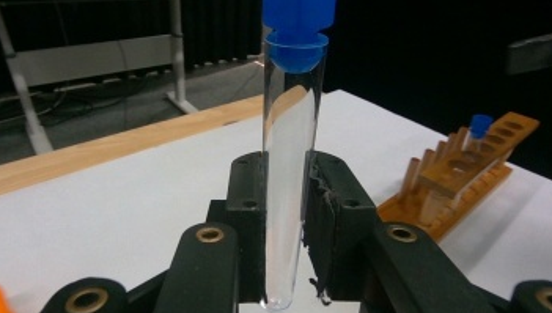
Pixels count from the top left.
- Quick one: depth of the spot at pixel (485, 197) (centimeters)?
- 43.1 cm from the camera.
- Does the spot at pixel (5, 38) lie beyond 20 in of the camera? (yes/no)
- yes
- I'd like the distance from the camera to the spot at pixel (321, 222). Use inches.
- Around 3.3 in.
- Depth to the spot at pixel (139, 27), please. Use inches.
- The depth is 76.7 in.
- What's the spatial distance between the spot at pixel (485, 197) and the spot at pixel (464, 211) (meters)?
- About 0.058 m.
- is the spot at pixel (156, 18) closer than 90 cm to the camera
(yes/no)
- no
